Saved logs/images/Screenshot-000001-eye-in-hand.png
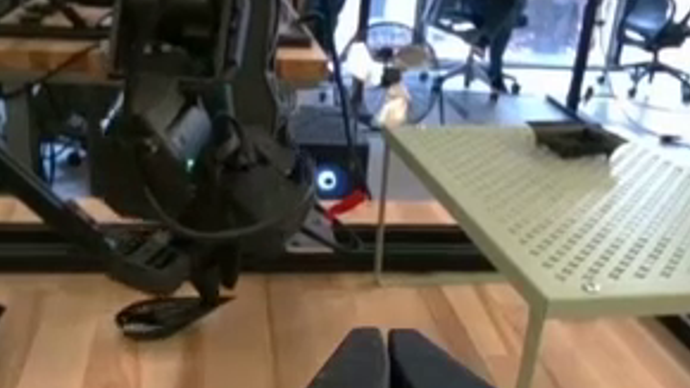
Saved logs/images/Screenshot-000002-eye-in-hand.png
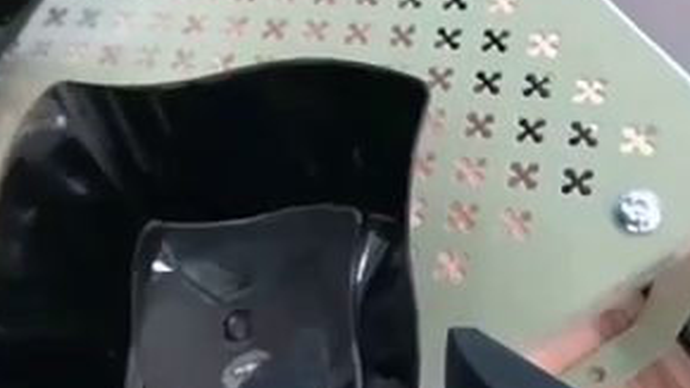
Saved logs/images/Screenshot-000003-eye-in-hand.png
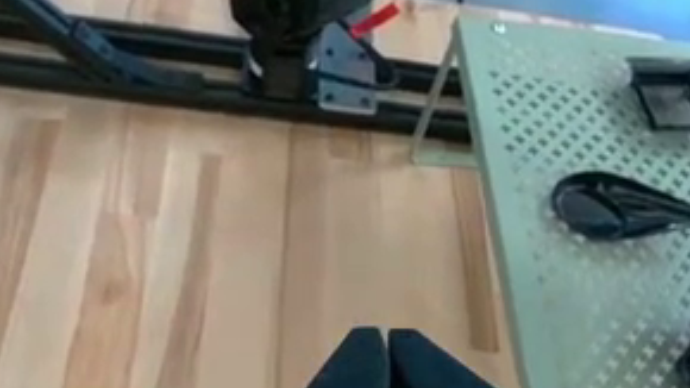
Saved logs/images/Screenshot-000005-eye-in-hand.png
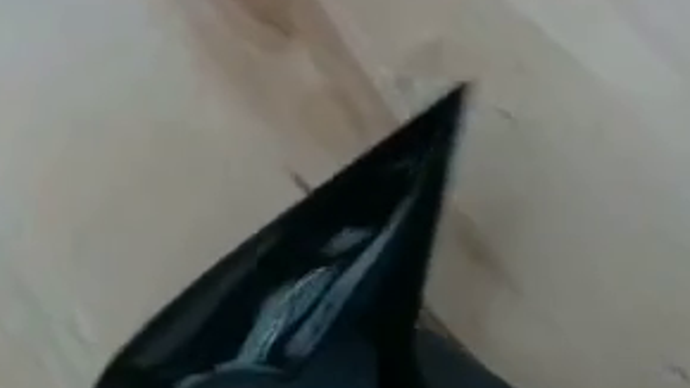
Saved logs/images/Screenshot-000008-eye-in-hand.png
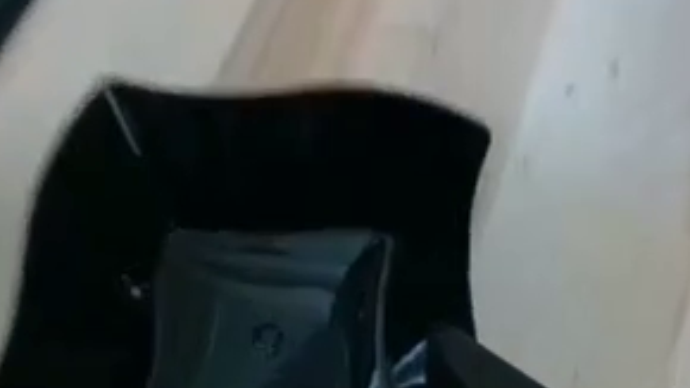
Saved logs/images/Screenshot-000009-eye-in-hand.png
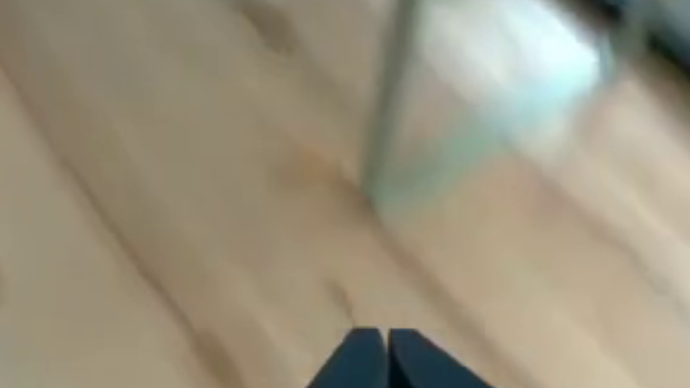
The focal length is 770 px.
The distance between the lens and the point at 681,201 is 435 mm.
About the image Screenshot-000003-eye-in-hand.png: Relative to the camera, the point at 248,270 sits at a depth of 573 mm.
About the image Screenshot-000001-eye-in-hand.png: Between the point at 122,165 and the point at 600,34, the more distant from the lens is the point at 600,34.
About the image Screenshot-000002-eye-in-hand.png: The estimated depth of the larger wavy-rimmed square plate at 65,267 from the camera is 160 mm.
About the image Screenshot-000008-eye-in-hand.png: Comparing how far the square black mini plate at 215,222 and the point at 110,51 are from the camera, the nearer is the square black mini plate at 215,222.
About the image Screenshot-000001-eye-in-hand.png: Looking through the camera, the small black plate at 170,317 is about 619 mm away.
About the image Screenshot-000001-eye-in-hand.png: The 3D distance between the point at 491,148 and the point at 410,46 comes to 3394 mm.
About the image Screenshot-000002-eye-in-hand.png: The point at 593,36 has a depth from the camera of 179 mm.
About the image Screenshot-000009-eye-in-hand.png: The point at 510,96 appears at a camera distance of 470 mm.
